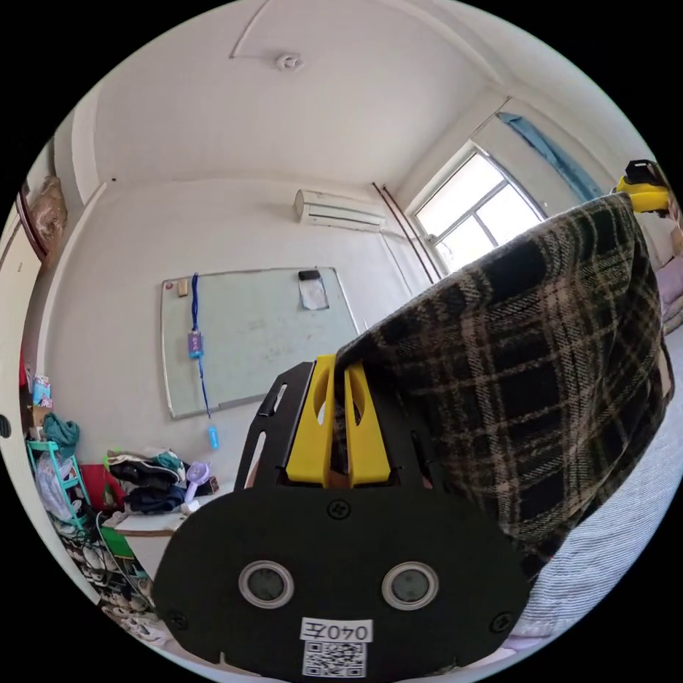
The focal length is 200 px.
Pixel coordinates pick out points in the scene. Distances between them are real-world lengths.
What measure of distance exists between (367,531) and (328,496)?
1.5 cm

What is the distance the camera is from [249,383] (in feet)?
4.08

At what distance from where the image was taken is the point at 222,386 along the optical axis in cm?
115.9

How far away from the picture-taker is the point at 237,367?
48.79 inches

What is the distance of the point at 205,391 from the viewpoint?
3.605 feet

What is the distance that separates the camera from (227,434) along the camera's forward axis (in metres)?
1.08

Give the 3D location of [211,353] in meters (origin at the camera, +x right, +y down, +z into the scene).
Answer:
(-0.852, 0.071, 1.190)

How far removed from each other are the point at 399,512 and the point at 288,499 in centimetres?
3.1

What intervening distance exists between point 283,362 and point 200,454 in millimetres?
823

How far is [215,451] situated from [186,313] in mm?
935

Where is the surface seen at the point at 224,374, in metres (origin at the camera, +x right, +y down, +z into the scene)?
(-0.753, 0.206, 1.189)

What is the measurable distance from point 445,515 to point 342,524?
0.03 metres

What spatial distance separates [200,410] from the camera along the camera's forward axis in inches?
41.21

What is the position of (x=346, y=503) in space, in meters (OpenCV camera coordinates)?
(0.001, 0.045, 0.046)

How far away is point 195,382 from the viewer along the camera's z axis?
1.09 metres

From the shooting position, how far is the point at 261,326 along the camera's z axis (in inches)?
55.08

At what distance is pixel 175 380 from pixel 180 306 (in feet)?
1.70

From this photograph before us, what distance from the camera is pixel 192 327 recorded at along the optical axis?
117.9 centimetres
